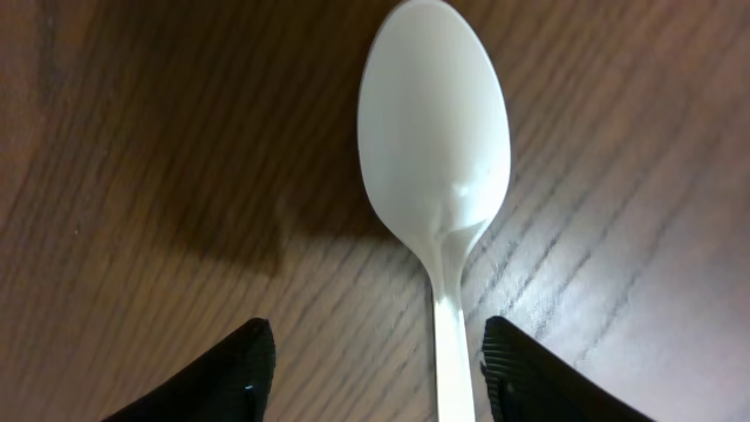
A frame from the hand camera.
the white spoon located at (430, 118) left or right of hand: right
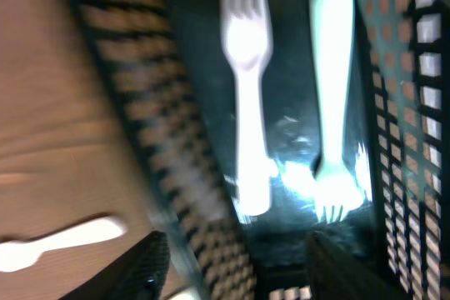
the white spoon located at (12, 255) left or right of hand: left
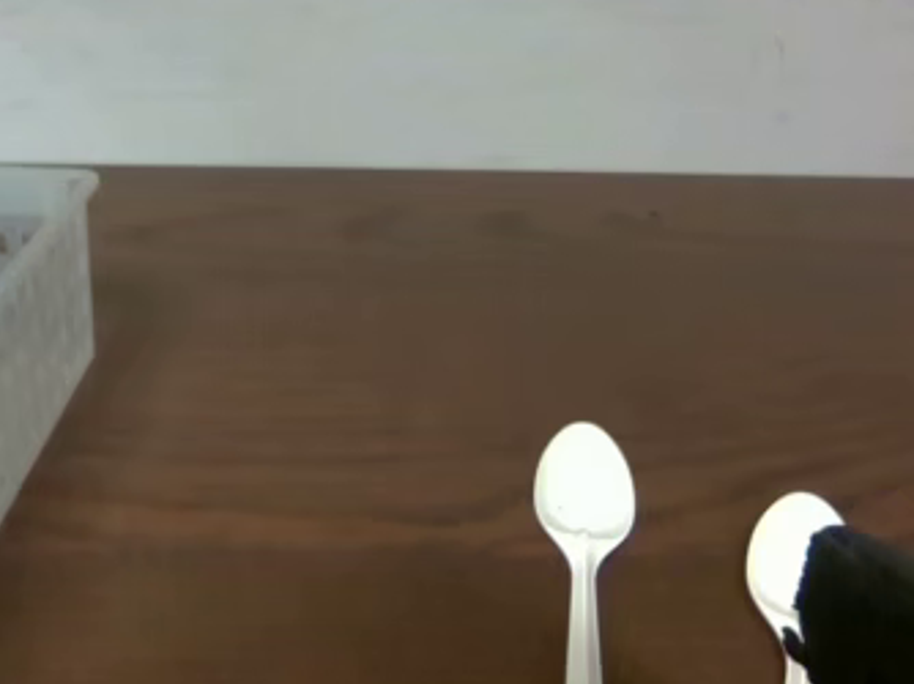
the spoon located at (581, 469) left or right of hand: right
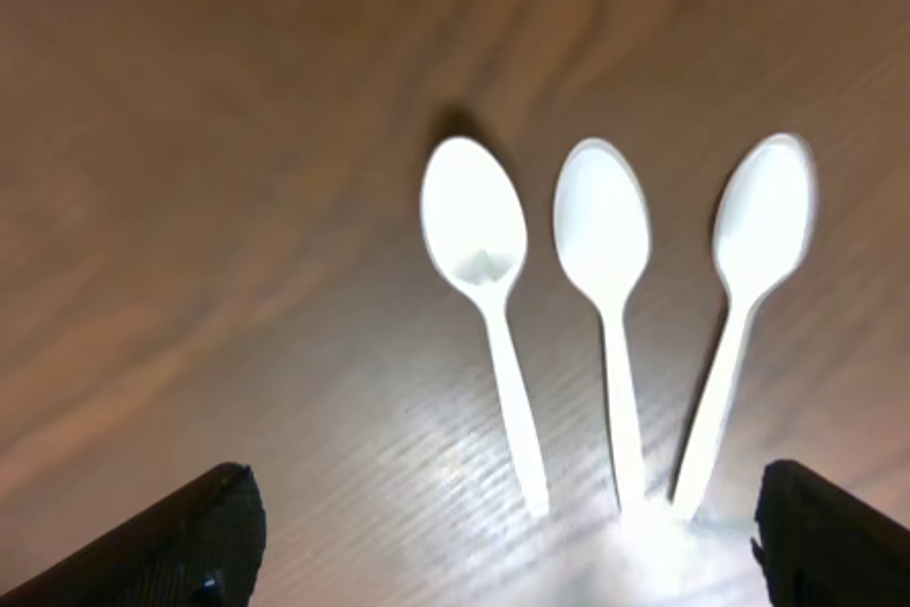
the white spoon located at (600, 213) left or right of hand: right
